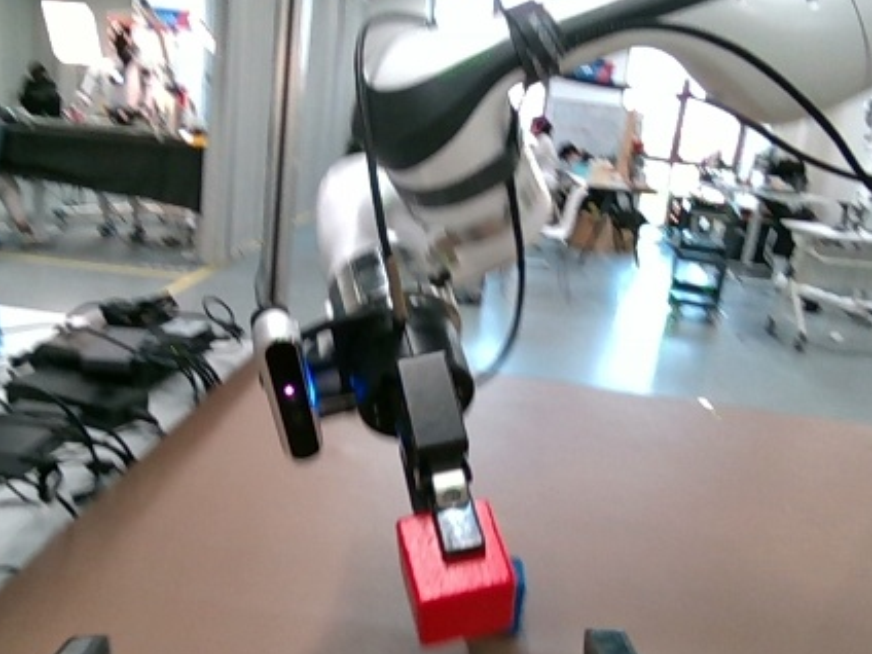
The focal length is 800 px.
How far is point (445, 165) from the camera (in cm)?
53.7
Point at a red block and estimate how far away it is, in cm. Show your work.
Pixel: (461, 599)
Endpoints: (405, 586), (510, 562)
Apparent size = √((510 − 405)² + (586 − 562)²) = 108 px
Physical size ≈ 6.3 cm
Depth = focal length × physical size ÷ apparent size = 800 × 6.3 ÷ 108 = 46.7 cm
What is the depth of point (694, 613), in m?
0.779
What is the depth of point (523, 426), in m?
1.233
